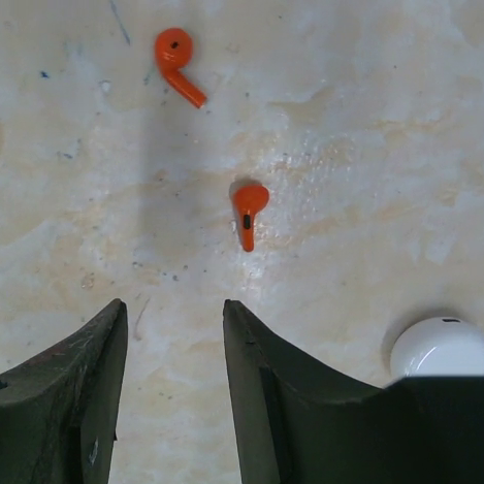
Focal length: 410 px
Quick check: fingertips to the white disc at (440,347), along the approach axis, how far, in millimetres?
12

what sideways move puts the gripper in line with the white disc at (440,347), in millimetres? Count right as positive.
131

